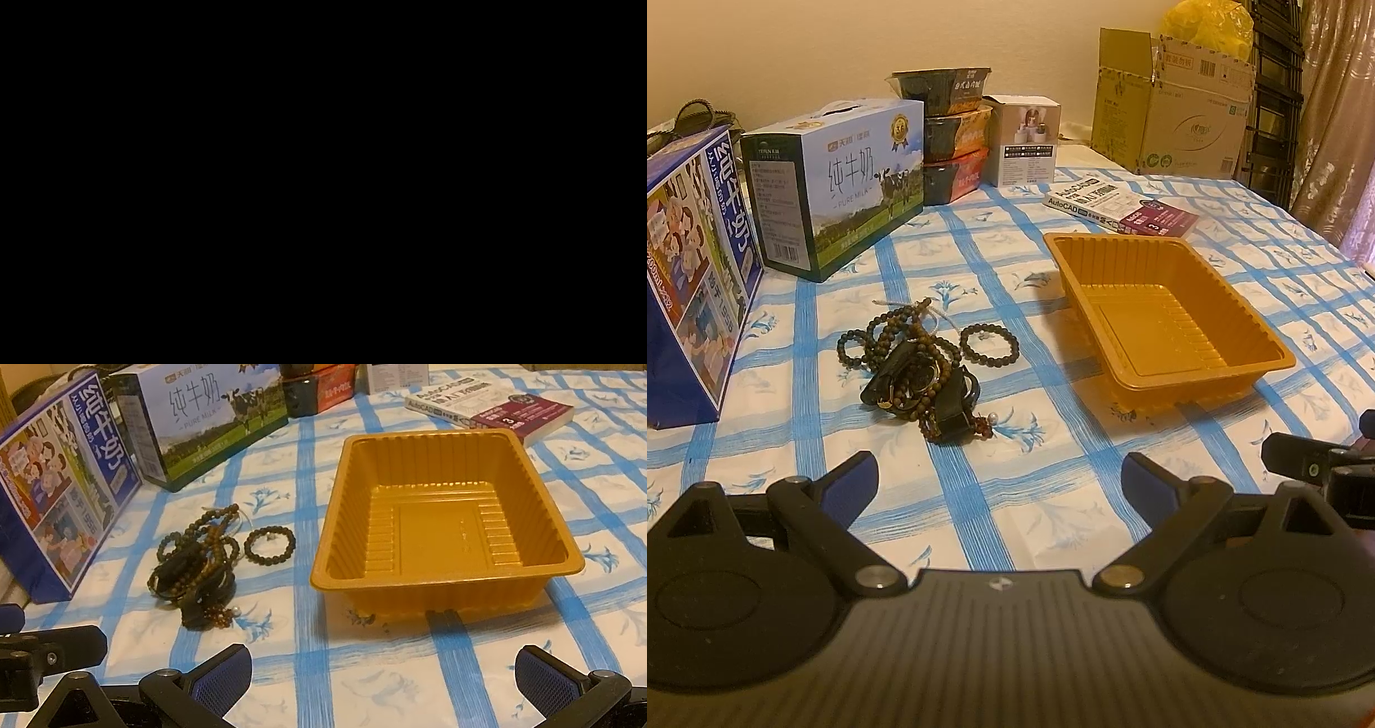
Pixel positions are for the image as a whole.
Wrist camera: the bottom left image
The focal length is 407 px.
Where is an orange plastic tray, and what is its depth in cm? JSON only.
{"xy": [330, 578], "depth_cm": 30.6}
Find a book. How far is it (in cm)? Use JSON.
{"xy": [493, 408], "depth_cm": 64.1}
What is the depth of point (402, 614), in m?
0.345
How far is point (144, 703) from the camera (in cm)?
7.5
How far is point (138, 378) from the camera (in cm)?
44.4
